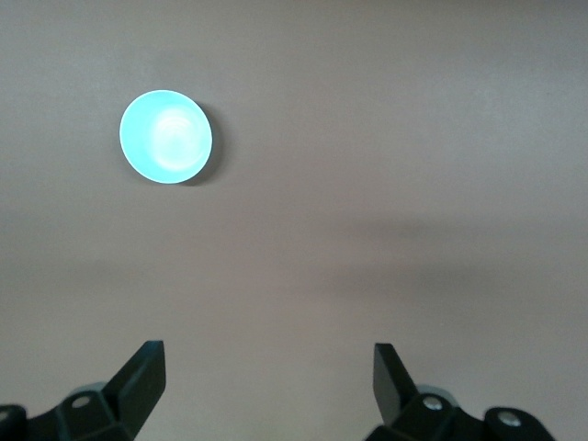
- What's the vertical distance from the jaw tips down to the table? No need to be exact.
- About 374 millimeters
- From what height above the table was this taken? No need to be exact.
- About 523 millimeters
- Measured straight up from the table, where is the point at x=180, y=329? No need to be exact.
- About 0 millimeters
